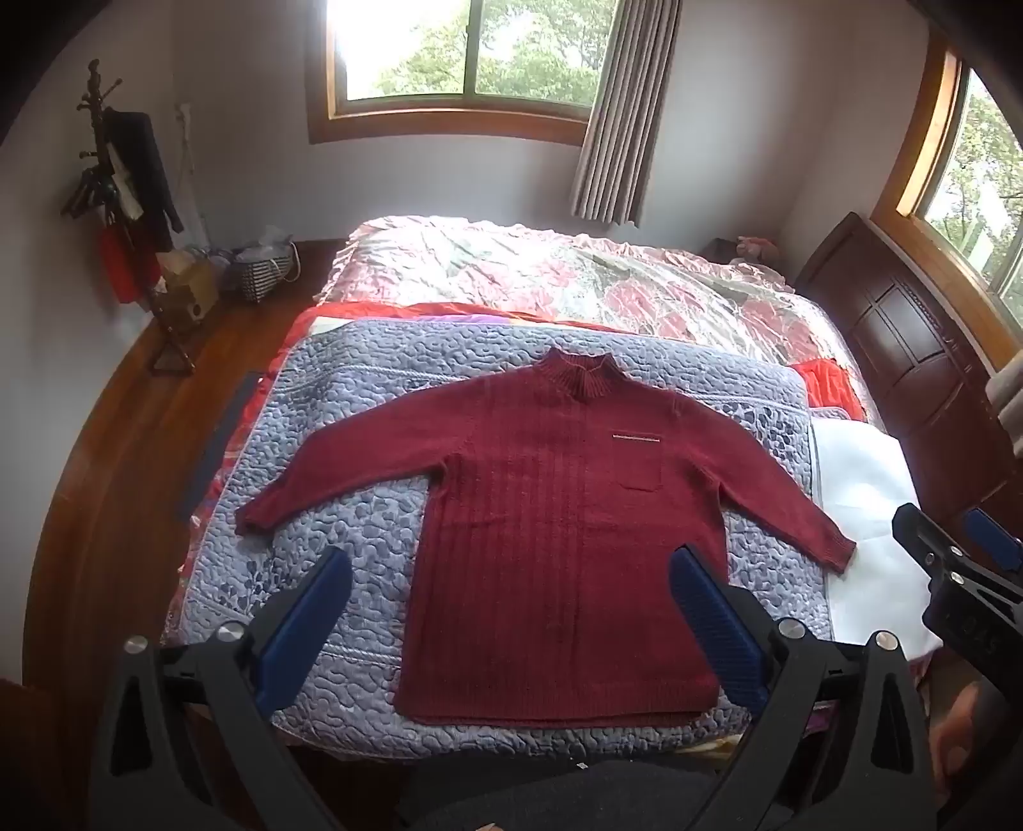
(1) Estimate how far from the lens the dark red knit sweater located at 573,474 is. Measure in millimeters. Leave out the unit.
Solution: 608
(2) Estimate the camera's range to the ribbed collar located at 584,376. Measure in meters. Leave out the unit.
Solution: 0.687
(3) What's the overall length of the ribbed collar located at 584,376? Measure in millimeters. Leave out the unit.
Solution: 153
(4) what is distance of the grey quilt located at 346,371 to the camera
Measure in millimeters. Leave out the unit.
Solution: 680
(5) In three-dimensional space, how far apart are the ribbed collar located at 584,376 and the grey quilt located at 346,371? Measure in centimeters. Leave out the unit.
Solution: 43.7
